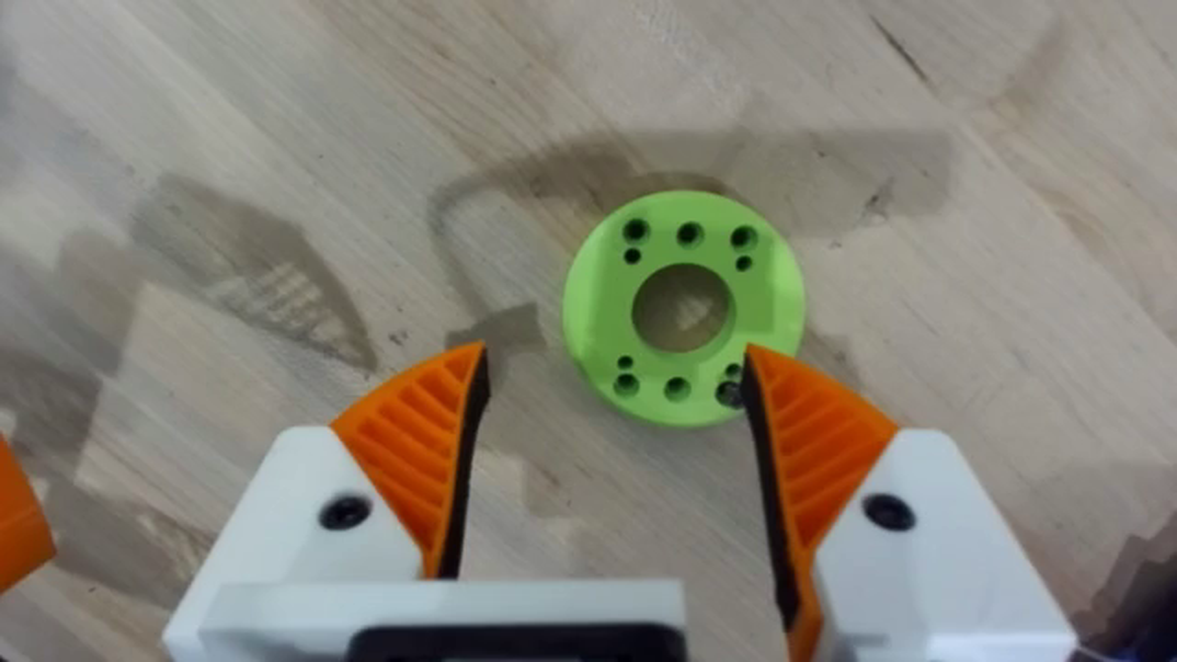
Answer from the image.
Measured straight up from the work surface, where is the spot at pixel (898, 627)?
19.5 centimeters
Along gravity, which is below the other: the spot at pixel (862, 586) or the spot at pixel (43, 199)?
The spot at pixel (43, 199)
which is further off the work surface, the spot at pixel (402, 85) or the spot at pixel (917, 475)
The spot at pixel (917, 475)
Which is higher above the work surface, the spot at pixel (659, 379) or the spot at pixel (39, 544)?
The spot at pixel (39, 544)
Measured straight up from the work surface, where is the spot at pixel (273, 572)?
18.8 centimeters
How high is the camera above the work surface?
26.2 centimeters
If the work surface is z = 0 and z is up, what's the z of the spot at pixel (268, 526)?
18.0 centimeters
